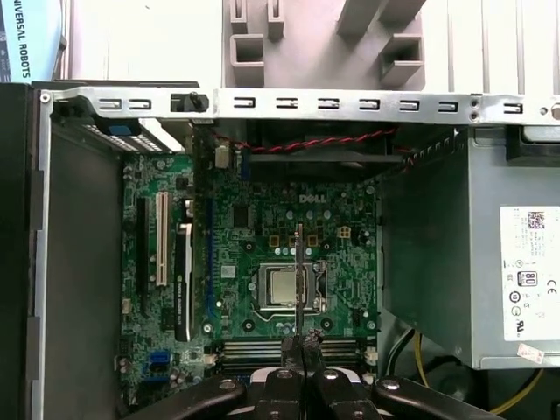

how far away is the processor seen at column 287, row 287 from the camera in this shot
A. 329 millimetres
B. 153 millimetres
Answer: A
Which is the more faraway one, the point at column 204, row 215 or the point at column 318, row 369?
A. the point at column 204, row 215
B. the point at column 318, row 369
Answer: A
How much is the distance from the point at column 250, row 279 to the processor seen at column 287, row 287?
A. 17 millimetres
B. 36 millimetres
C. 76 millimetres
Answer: B
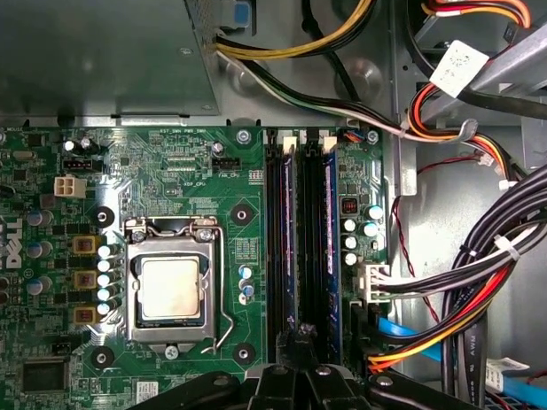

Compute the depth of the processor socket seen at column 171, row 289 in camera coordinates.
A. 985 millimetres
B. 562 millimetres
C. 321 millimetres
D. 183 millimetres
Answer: D
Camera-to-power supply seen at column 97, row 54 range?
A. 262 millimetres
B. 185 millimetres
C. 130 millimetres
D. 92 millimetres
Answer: C
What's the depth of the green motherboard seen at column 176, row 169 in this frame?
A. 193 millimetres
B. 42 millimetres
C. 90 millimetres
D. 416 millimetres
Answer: A
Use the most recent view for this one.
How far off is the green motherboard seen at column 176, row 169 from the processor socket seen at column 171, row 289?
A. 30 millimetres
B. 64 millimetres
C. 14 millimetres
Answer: B
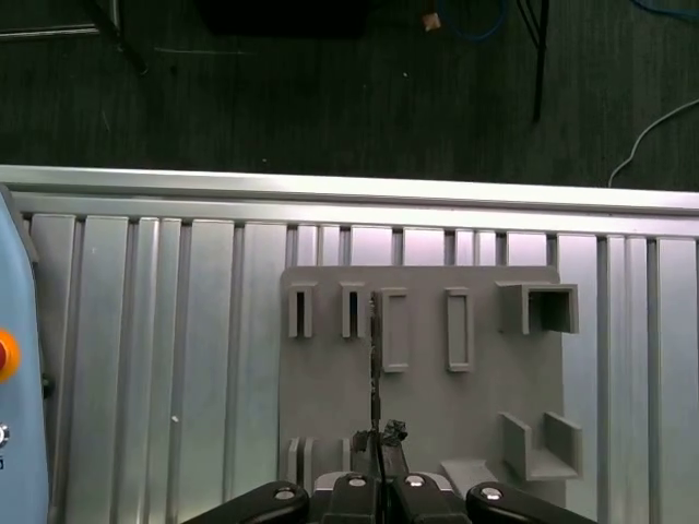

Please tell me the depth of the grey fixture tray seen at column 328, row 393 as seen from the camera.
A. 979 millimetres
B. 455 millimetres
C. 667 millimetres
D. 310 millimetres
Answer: D
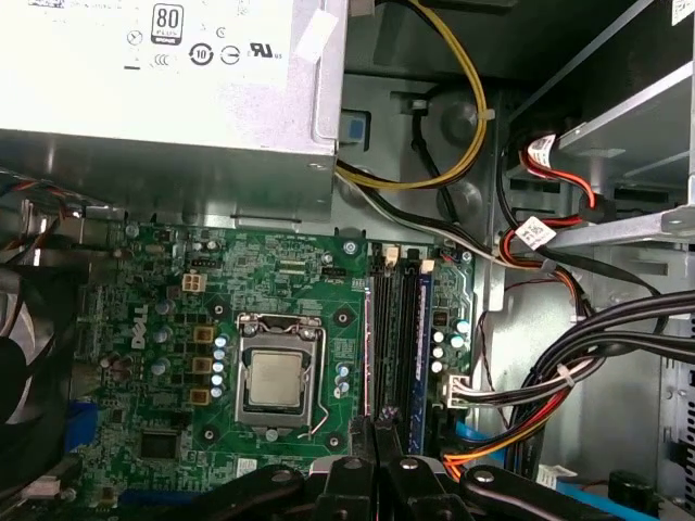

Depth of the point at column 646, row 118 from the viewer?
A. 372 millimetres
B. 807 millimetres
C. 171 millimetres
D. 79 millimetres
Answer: C
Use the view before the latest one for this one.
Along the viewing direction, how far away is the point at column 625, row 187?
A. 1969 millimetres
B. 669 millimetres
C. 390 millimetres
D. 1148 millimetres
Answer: D
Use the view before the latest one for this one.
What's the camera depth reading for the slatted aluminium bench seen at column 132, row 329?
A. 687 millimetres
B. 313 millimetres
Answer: B
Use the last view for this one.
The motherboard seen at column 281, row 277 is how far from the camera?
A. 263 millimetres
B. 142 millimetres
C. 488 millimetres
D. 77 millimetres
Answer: A
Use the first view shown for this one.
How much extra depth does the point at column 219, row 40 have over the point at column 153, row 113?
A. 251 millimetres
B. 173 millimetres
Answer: B
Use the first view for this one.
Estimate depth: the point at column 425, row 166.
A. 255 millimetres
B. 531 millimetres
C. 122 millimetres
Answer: A
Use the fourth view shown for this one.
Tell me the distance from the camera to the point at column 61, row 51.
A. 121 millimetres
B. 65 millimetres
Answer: A
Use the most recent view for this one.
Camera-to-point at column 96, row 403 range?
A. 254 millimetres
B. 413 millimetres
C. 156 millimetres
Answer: A
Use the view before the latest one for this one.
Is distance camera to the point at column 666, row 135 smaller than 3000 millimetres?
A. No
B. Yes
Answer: B
